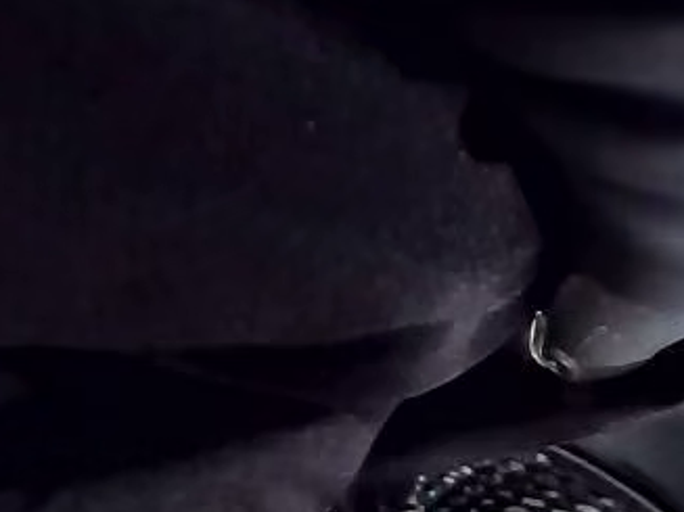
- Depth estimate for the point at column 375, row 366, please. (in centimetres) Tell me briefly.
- Approximately 7.4 centimetres.
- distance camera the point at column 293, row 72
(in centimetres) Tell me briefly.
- Somewhere near 6.4 centimetres.
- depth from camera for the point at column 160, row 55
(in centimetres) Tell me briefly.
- Depth: 6.4 centimetres.
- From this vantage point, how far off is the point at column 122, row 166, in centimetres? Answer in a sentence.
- It's 6.8 centimetres away.
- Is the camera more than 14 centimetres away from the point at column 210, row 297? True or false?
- False
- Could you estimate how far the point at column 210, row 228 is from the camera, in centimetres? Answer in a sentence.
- The point at column 210, row 228 sits about 6.9 centimetres away.
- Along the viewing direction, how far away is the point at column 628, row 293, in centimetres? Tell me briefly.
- 7.2 centimetres from the camera.
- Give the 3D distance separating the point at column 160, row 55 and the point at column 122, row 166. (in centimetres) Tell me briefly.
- Just about 1.2 centimetres.
